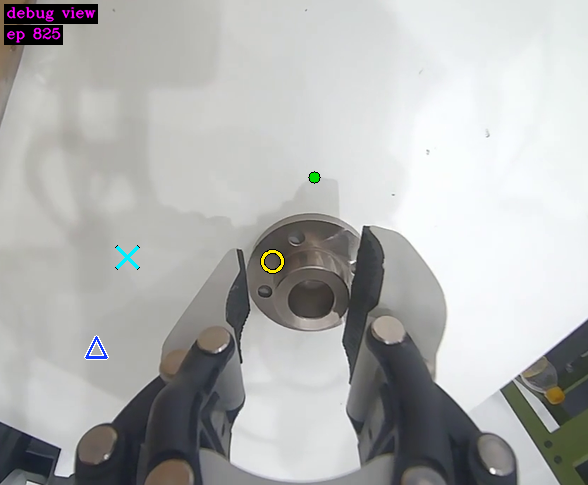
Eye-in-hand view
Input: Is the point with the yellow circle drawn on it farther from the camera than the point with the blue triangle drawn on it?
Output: no
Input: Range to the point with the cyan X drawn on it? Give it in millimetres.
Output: approximately 156 millimetres
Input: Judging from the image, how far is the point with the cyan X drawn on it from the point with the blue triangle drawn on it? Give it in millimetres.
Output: approximately 62 millimetres
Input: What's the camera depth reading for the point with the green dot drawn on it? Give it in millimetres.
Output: approximately 137 millimetres
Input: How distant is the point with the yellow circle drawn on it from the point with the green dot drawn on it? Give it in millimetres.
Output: approximately 38 millimetres
